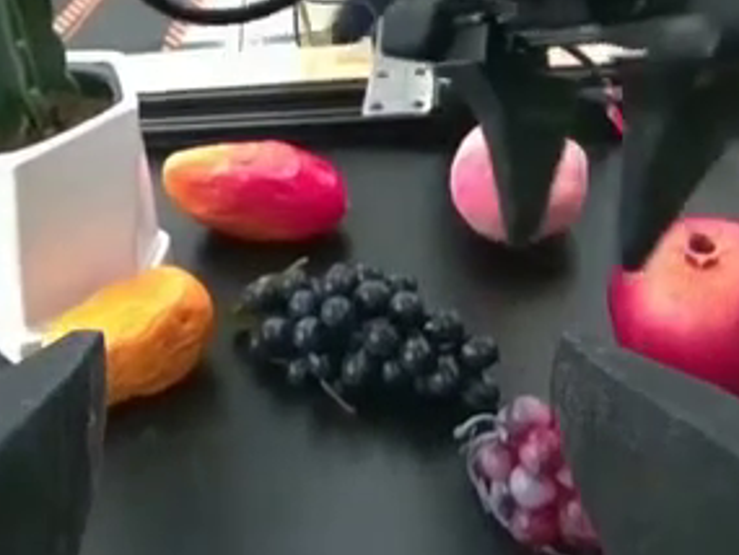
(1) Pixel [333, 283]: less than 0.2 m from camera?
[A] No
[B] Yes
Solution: A
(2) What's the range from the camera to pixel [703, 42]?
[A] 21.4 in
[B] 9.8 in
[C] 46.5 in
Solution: B
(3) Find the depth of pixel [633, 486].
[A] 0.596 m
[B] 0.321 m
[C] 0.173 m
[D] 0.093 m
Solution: D
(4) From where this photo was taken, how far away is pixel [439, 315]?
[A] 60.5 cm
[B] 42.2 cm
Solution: B
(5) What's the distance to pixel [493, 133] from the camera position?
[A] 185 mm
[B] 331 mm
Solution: B
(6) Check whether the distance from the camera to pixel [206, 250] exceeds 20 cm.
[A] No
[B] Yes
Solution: B
